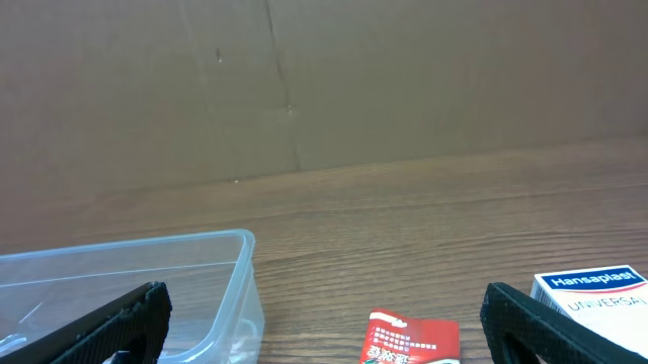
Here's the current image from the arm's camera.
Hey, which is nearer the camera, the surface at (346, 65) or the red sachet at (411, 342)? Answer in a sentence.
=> Measured from the camera, the closer of the surface at (346, 65) and the red sachet at (411, 342) is the red sachet at (411, 342).
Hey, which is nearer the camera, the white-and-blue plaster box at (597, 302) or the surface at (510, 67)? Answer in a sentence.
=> Measured from the camera, the closer of the white-and-blue plaster box at (597, 302) and the surface at (510, 67) is the white-and-blue plaster box at (597, 302).
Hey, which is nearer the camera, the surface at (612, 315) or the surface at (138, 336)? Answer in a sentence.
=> Measured from the camera, the closer of the surface at (612, 315) and the surface at (138, 336) is the surface at (138, 336).
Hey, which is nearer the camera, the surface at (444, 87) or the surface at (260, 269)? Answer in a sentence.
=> Measured from the camera, the closer of the surface at (444, 87) and the surface at (260, 269) is the surface at (260, 269).
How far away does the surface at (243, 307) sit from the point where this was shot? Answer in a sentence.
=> The estimated depth of the surface at (243, 307) from the camera is 259 millimetres.
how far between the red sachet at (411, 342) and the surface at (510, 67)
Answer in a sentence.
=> The distance from the red sachet at (411, 342) to the surface at (510, 67) is 487 millimetres.
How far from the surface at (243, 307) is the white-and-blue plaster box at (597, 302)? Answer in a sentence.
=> The estimated distance from the surface at (243, 307) to the white-and-blue plaster box at (597, 302) is 271 millimetres.
